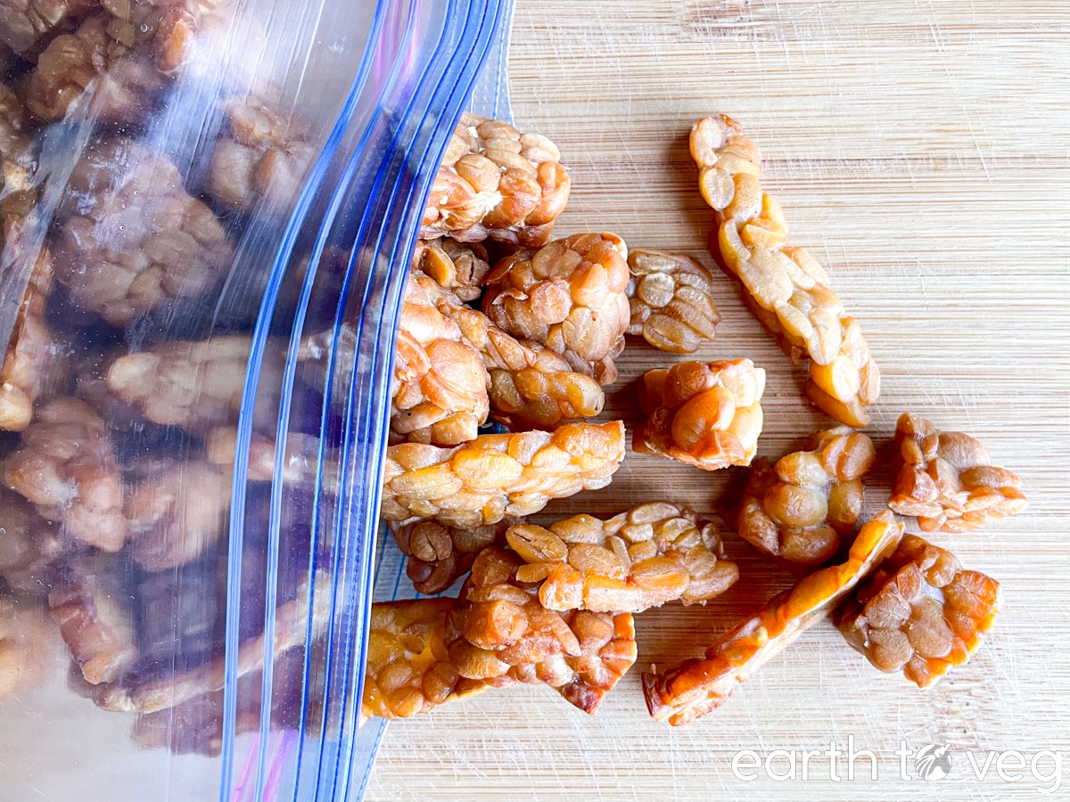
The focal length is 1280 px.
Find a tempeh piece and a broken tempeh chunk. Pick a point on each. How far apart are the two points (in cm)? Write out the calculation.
Tempeh piece: at (781, 274), depth ~ 23.0 cm
Broken tempeh chunk: at (765, 632), depth ~ 22.8 cm
Gap across the image ~ 6.4 cm
Depth gap = 23.0 - 22.8 = 0.2 cm
Total distance = sqrt(gap across the image**2 + depth gap**2) = sqrt(6.4**2 + 0.2**2) = 6.4 cm
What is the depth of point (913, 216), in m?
0.239
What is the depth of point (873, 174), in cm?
23.9
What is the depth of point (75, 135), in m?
0.173
